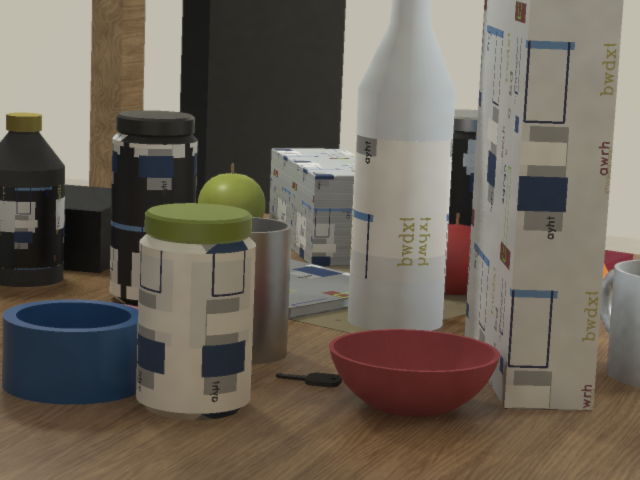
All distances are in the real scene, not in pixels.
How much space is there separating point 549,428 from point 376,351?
13.8 centimetres

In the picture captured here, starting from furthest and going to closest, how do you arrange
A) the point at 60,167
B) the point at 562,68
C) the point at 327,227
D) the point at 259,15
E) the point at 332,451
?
the point at 259,15, the point at 327,227, the point at 60,167, the point at 562,68, the point at 332,451

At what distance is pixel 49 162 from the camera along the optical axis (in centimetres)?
140.6

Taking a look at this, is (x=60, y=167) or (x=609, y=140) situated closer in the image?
(x=609, y=140)

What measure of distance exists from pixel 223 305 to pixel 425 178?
0.970ft

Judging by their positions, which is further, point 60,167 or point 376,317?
point 60,167

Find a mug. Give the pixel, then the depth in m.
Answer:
[622, 321], 1.180 m

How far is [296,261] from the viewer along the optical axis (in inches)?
59.71

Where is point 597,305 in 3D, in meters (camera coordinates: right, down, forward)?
(0.182, 0.043, 1.096)

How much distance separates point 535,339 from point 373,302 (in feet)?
0.75

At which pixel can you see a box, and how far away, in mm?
(314, 201), 1531 mm

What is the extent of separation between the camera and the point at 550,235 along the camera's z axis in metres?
1.09

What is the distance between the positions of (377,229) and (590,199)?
0.25 meters

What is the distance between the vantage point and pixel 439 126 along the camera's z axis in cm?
128.1

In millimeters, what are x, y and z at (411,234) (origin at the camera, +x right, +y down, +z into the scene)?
(70, -4, 1287)

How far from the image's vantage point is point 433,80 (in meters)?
1.27

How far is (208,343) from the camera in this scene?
1.04 metres

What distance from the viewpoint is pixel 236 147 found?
256.2cm

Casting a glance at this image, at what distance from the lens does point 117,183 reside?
4.410ft
